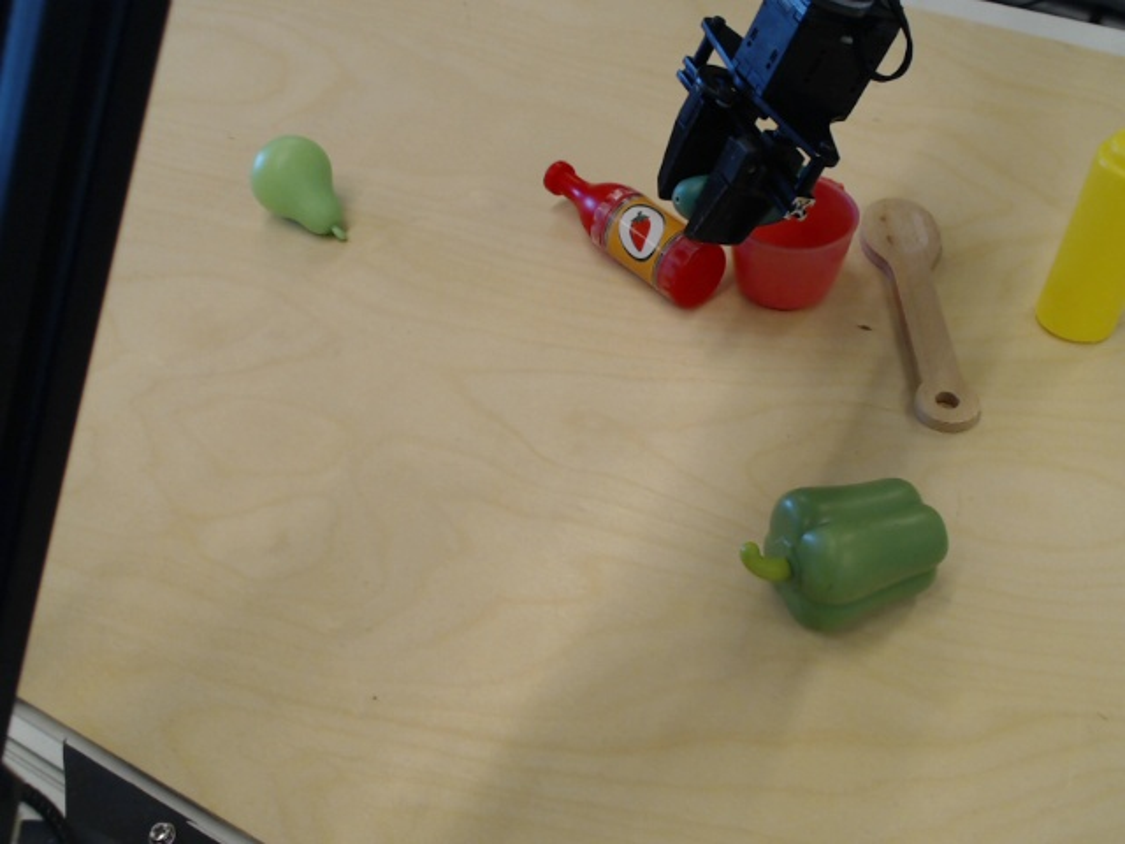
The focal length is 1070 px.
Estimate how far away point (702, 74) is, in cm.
44.5
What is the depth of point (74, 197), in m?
0.150
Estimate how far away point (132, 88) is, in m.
0.150
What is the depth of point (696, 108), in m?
0.441
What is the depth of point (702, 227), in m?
0.442
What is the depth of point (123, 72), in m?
0.148
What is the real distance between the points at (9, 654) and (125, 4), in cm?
10.6
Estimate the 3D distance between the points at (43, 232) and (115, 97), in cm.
2.1
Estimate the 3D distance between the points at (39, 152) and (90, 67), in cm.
1.3
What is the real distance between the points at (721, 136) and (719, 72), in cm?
2.7
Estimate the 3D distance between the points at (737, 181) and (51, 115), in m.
0.314
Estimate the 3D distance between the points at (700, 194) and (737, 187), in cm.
5.9
